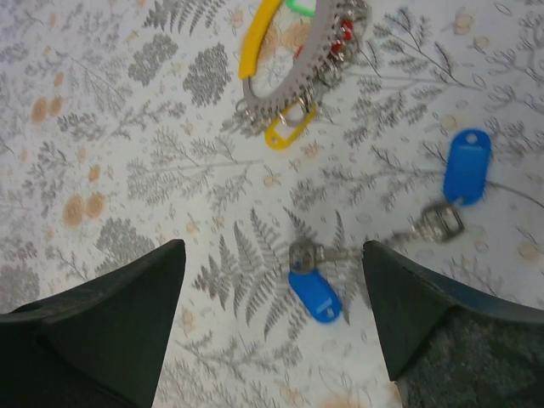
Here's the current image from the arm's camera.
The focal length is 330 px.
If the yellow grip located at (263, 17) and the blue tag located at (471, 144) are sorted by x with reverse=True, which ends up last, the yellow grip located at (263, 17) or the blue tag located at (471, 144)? the yellow grip
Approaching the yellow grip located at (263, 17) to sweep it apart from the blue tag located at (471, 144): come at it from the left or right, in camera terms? right
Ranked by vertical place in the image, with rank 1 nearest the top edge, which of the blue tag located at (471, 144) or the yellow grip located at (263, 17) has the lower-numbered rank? the yellow grip
